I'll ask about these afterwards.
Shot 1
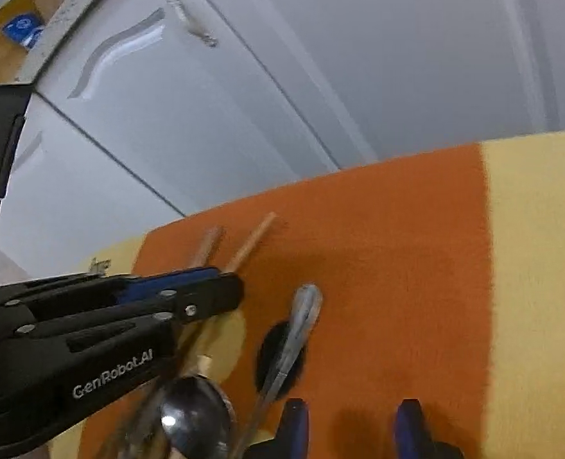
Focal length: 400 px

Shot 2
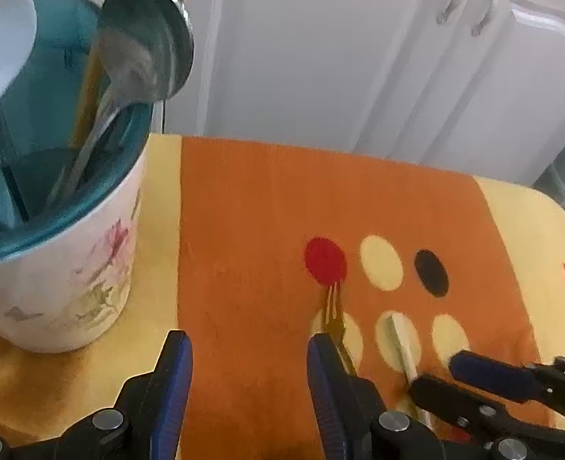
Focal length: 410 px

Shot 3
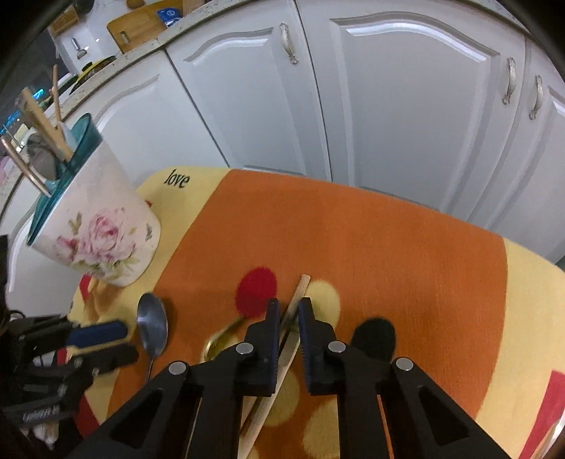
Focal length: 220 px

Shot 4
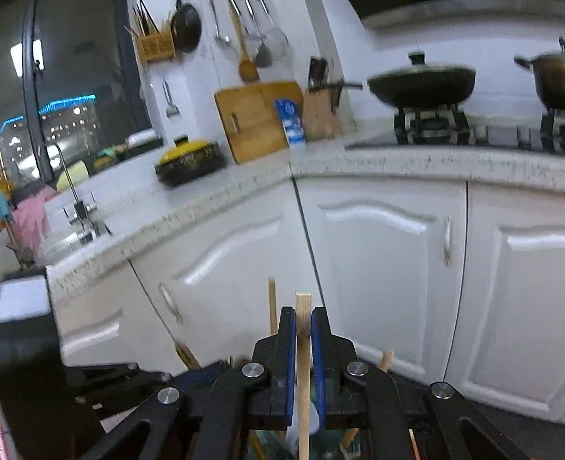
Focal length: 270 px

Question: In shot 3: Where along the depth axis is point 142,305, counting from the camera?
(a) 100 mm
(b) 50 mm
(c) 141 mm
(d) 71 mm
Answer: c

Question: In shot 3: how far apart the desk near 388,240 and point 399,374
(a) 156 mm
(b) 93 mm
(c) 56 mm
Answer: b

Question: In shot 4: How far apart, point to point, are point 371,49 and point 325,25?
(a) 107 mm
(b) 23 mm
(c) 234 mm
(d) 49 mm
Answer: c

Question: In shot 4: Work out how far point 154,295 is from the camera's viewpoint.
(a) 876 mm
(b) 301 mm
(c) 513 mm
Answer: c

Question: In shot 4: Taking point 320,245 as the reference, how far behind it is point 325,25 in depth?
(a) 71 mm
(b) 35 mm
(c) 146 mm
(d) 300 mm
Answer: c

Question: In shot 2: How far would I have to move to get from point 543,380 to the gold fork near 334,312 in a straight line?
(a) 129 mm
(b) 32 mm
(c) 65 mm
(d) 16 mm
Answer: a

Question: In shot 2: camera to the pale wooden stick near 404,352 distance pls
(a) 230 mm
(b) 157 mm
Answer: a

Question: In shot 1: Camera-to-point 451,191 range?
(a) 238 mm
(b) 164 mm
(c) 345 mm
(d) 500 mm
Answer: b

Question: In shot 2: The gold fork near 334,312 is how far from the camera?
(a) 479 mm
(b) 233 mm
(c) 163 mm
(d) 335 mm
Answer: b

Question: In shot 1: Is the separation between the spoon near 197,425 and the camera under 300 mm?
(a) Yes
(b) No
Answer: a

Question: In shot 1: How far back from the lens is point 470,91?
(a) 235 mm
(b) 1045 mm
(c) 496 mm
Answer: c

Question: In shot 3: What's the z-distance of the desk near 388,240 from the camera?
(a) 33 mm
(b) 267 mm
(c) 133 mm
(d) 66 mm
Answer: c

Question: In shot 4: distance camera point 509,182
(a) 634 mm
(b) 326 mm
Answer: b

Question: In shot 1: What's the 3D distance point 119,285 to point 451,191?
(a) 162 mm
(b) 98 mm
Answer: a

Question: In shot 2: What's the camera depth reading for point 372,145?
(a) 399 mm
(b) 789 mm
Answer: b

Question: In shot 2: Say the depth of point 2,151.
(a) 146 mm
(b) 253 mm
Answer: a

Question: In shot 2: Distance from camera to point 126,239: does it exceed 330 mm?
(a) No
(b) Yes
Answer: a

